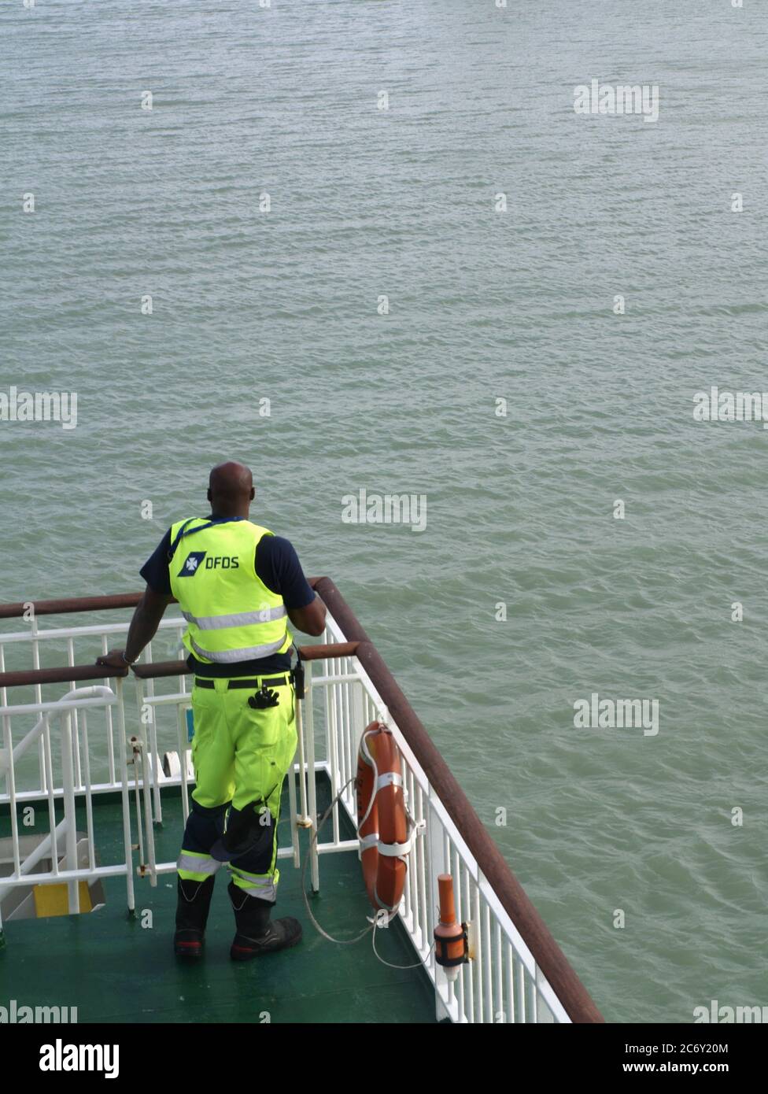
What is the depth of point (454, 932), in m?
4.65
